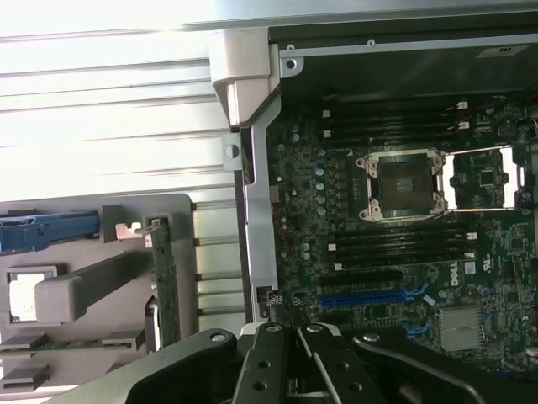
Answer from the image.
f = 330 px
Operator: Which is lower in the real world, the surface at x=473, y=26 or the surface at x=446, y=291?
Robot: The surface at x=446, y=291.
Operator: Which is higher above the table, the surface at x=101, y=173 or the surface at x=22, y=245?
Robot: The surface at x=22, y=245.
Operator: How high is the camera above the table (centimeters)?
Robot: Around 37.0 cm.
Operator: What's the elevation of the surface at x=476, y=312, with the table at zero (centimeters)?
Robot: Around 1.8 cm.
